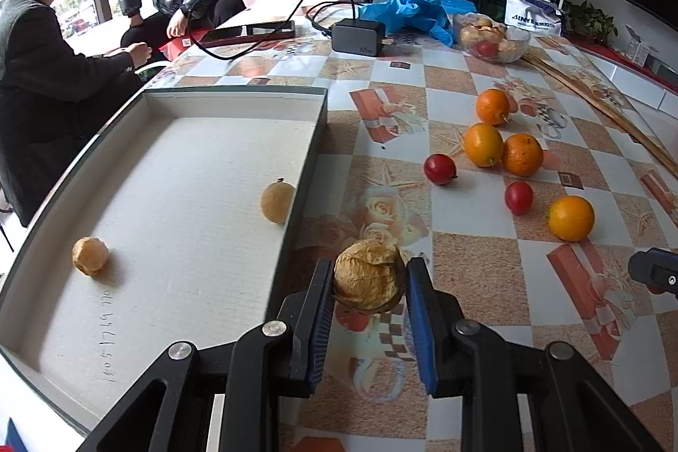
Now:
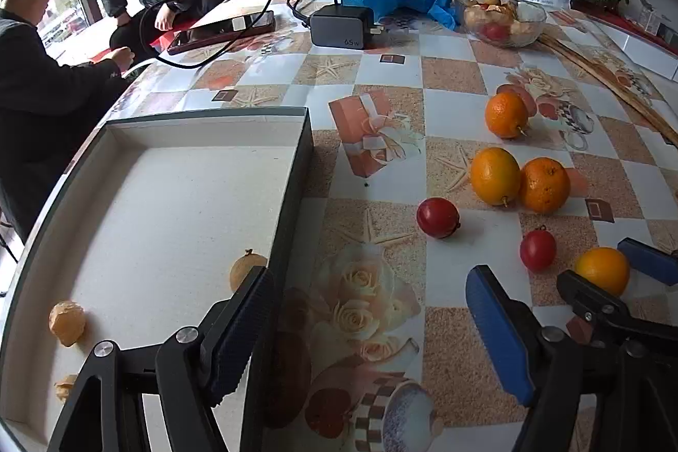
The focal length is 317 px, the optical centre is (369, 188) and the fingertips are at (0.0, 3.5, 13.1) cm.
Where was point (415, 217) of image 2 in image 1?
[422, 169]
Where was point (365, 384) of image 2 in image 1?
[386, 288]
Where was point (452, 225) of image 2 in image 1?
[451, 174]
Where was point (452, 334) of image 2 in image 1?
[454, 252]
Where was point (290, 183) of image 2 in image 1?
[312, 142]
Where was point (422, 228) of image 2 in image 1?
[428, 176]
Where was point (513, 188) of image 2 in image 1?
[497, 152]
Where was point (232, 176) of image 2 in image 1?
[259, 138]
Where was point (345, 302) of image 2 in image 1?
[369, 224]
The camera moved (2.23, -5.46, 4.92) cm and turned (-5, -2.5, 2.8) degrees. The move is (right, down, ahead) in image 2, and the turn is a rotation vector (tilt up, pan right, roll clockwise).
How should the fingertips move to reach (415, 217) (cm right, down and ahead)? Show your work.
Match in image 1: (422, 169)
Lens distortion: small
Corrected for the turn = (422, 169) rotated by (5, 2.5, -2.8) degrees = (435, 138)
Shift in y = 138 - 217 = -79 px
Pixels from centre = 138 - 188 = -50 px
Depth = (focal length * move down - pixels from centre * move ahead) / shift = (317 * (-5.46) - (-50) * 4.92) / (-79) = (-1730.82 - (-246)) / (-79) = -1484.82 / (-79) = 18.8 cm
Right of the camera = (x - centre x) * depth / focal length = (415 - 369) * 18.8 / 317 = 2.7 cm
Down from the camera = (y - centre y) * depth / focal length = (217 - 188) * 18.8 / 317 = 1.7 cm
From the fingertips = (right, down, depth) - fingertips = (2.7, 1.7, 18.8) - (0.0, 3.5, 13.1) = (2.7, -1.8, 5.7) cm
Is that point where the fingertips would close? no
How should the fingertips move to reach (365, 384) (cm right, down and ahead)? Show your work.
Match in image 1: (386, 288)
Lens distortion: too large to triangulate
Depth by eye: about 13.3 cm
Right of the camera: about -0.2 cm
Down from the camera: about 9.5 cm
From the fingertips = (right, down, depth) - fingertips = (-0.2, 9.5, 13.3) - (0.0, 3.5, 13.1) = (-0.2, 6.0, 0.2) cm
Is that point where the fingertips would close? no
